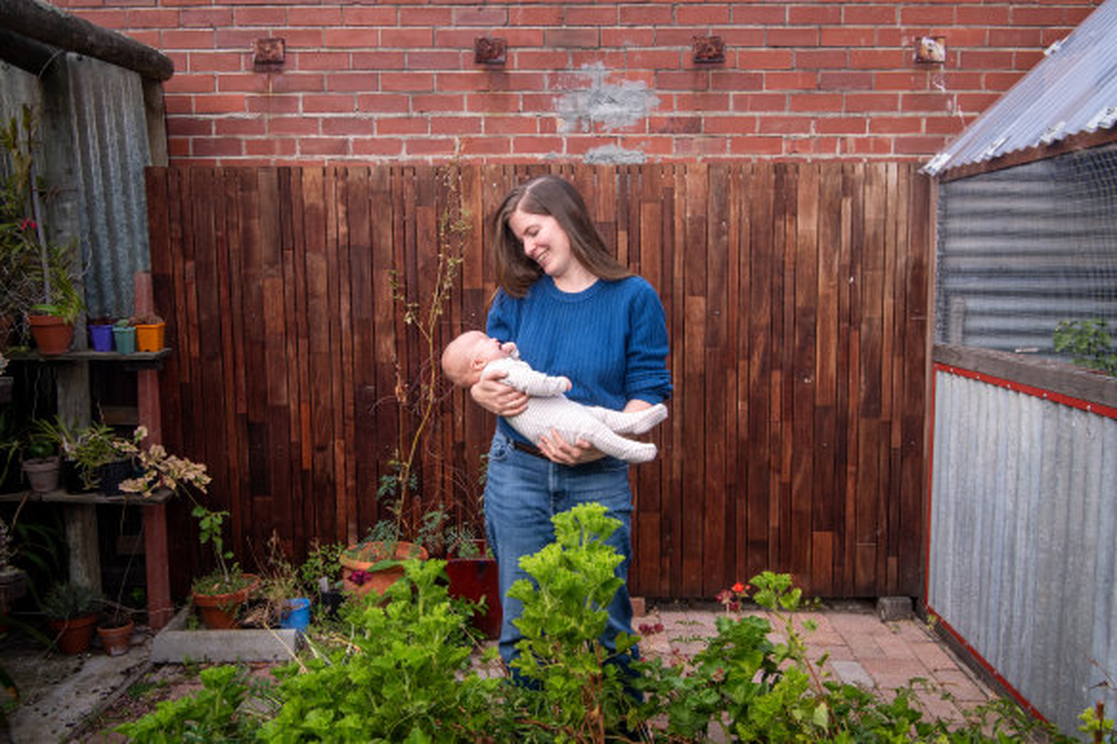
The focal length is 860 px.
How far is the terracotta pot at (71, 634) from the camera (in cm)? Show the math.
Opposite edges: (50, 623), (97, 622)
Real span ≈ 20.5 cm
Span in pixels = √((97 − 50)² + (623 − 622)²) = 47 px
Distance = focal length × real span / span in pixels = 860 × 20.5 / 47 = 375.1 cm
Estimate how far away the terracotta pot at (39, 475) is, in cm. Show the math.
Opposite edges: (41, 458), (41, 494)
Real span ≈ 15.9 cm
Span in pixels = 494 − 458 = 36 px
Distance = focal length × real span / span in pixels = 860 × 15.9 / 36 = 379.8 cm
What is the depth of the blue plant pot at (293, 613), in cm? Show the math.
Opposite edges: (298, 597), (298, 632)
Real span ≈ 15.8 cm
Span in pixels = 632 − 597 = 35 px
Distance = focal length × real span / span in pixels = 860 × 15.8 / 35 = 388.2 cm
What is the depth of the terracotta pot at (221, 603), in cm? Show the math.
Opposite edges: (192, 589), (256, 589)
Real span ≈ 28.9 cm
Span in pixels = 256 − 192 = 64 px
Distance = focal length × real span / span in pixels = 860 × 28.9 / 64 = 388.3 cm
